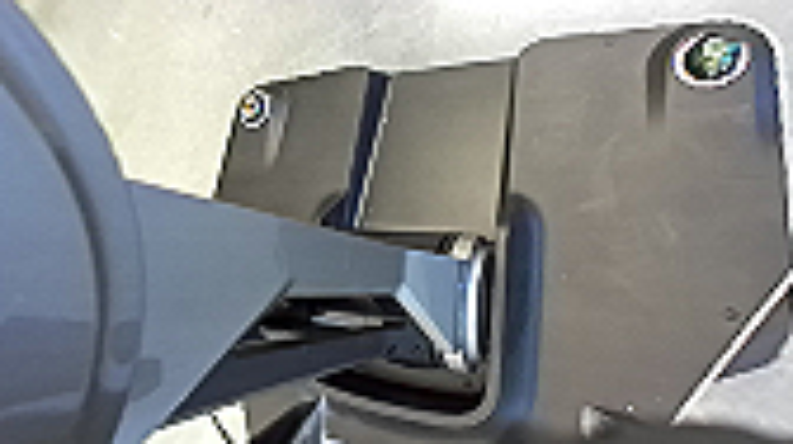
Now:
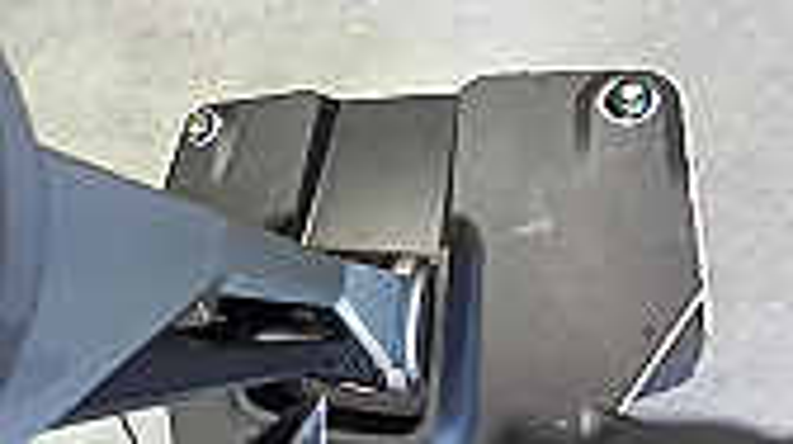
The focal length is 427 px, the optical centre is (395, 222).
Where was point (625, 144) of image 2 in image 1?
[707, 107]
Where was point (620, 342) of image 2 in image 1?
[696, 325]
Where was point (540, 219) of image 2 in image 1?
[605, 195]
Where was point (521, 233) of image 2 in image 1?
[584, 210]
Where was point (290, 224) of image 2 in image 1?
[342, 205]
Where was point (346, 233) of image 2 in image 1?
[400, 212]
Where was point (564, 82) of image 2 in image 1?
[635, 41]
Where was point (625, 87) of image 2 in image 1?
[709, 43]
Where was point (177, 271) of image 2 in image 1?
[247, 274]
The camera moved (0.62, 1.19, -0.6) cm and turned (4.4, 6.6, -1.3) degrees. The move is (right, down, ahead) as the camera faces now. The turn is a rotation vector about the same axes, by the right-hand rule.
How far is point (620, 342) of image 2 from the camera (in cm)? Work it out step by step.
Same point in image 1: (696, 325)
Lens distortion: small
Corrected for the turn = (696, 325) rotated by (-4.4, -6.6, 1.3) degrees = (630, 358)
Parallax in y = 358 − 342 = 16 px
Pixels from centre = 358 − 222 = 136 px
Depth = (focal length × move down − pixels from centre × move ahead) ÷ parallax = (427 × 1.19 − 136 × (-0.6)) ÷ 16 = (508.13 − (-81.6)) ÷ 16 = 589.73 ÷ 16 = 36.9 cm
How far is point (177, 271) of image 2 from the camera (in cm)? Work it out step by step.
Same point in image 1: (247, 274)
Lens distortion: small
Corrected for the turn = (247, 274) rotated by (-4.4, -6.6, 1.3) degrees = (185, 307)
Parallax in y = 307 − 271 = 36 px
Pixels from centre = 307 − 222 = 85 px
Depth = (focal length × move down − pixels from centre × move ahead) ÷ parallax = (427 × 1.19 − 85 × (-0.6)) ÷ 36 = (508.13 − (-51)) ÷ 36 = 559.13 ÷ 36 = 15.5 cm
